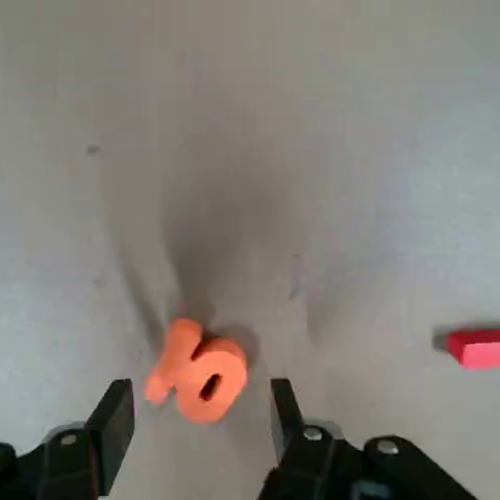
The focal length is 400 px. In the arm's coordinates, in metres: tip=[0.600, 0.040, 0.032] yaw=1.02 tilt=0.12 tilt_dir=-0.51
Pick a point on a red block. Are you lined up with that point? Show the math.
Red block: at (494, 348)
Spot straight below the gripper: (205, 374)
Gap right in the picture ~ 0.125 m
Gap up in the picture ~ 0.007 m
Picture right, in the arm's axes = (cos(yaw), sin(yaw)) = (cos(1.02), sin(1.02)) = (0.523, 0.852)
Picture up, in the arm's axes = (-sin(yaw), cos(yaw)) = (-0.852, 0.523)
Move = gap right * picture right + gap up * picture up = 0.125 * (0.523, 0.852) + 0.007 * (-0.852, 0.523) = (0.059, 0.110) m
New position = tip + move = (0.600, 0.040) + (0.059, 0.110) = (0.659, 0.150) m
Distance to move = sqrt(0.059**2 + 0.110**2) = 0.125 m
Lined up (within 0.02 m)? 0.125 >= 0.02, so no
